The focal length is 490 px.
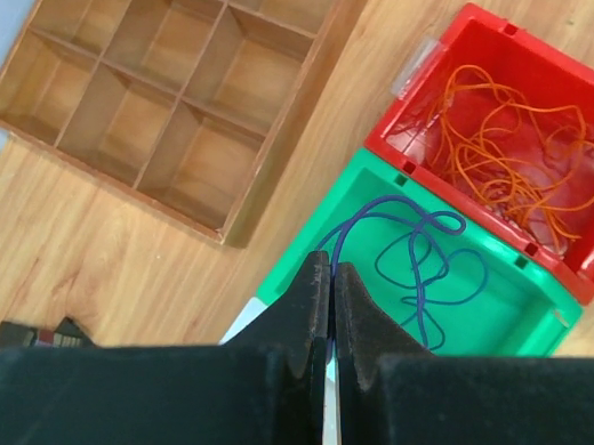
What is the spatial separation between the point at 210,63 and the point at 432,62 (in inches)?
7.38

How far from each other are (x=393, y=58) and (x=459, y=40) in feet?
0.297

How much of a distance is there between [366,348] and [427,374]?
0.159 feet

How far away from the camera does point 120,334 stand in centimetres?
44.0

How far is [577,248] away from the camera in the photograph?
318mm

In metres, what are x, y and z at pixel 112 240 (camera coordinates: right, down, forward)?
(-0.163, 0.015, 0.453)

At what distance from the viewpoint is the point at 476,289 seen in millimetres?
363

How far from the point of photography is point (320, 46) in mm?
370

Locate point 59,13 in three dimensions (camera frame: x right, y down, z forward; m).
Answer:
(-0.216, -0.192, 0.460)

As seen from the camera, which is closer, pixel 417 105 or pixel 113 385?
pixel 113 385

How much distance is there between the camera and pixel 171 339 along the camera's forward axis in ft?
1.402

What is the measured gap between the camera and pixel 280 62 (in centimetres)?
42.4

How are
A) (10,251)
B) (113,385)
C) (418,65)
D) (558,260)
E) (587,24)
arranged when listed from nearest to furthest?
(113,385)
(558,260)
(418,65)
(587,24)
(10,251)

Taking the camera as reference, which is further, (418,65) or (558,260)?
(418,65)

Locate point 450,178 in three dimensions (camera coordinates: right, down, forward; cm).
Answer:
(11.6, -3.3, 36.4)

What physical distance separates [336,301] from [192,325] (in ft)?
1.105

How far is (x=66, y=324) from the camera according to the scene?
0.446m

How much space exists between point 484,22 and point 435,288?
7.57 inches

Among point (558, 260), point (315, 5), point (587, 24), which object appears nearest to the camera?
point (558, 260)

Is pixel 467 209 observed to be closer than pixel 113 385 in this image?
No

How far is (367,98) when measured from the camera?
40.4 cm

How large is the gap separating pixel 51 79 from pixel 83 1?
0.079m

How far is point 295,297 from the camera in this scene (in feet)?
0.363
